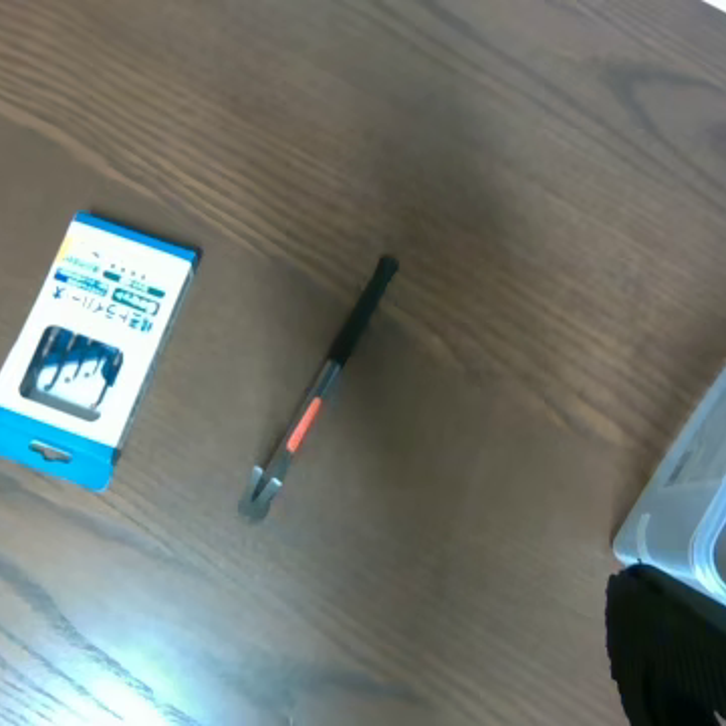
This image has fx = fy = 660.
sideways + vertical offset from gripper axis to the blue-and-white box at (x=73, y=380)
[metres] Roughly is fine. Move the gripper 0.12 m to the left and 0.10 m down.
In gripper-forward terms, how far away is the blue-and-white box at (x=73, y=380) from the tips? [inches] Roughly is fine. 10 in ahead.
